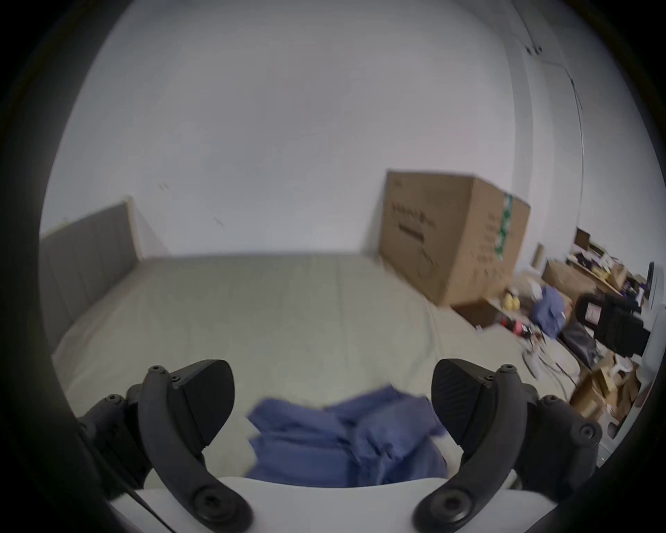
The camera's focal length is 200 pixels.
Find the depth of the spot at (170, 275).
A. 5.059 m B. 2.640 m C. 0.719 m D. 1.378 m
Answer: C
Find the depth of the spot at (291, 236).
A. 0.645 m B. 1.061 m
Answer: B
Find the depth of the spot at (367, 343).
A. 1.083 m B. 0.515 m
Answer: B
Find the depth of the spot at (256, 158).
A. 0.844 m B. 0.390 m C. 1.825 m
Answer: A
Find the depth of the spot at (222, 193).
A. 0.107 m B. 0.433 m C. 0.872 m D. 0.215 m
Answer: C
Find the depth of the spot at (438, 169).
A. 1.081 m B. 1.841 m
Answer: A
